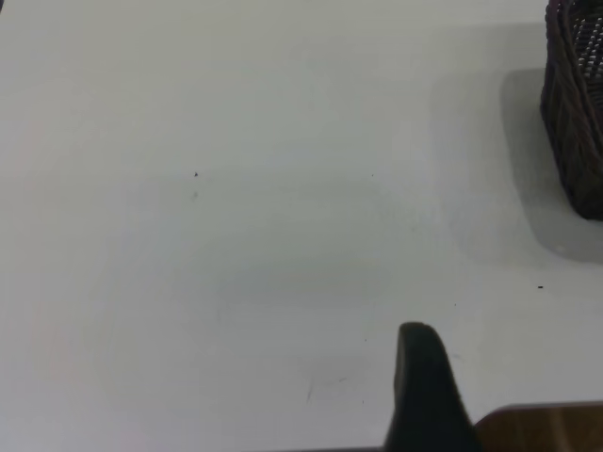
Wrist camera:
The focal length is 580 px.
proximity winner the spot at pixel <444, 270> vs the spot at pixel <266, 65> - The spot at pixel <444, 270>.
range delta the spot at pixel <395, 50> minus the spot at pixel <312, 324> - 12.3 centimetres.
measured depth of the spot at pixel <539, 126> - 52.3 centimetres.
